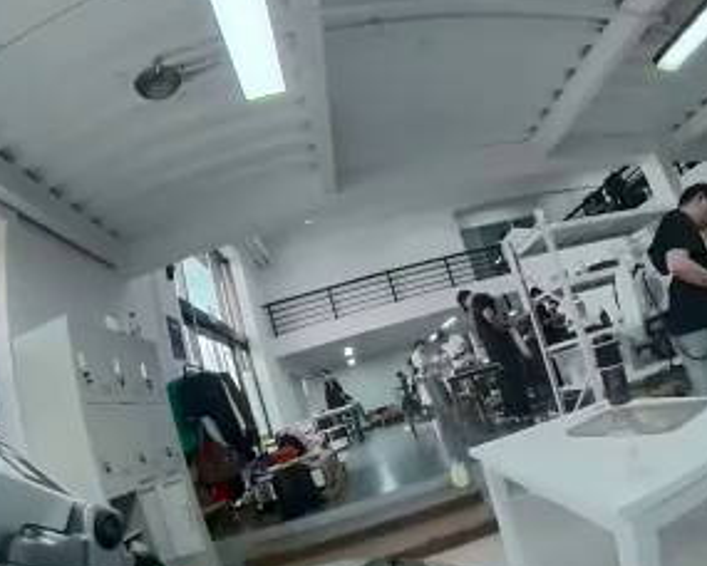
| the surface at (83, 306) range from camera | 8 feet |
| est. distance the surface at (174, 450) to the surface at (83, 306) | 4 feet |
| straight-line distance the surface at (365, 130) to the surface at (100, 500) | 9 feet |
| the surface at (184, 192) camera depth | 10 feet |
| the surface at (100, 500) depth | 5 feet |
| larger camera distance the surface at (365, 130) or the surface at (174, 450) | the surface at (365, 130) |
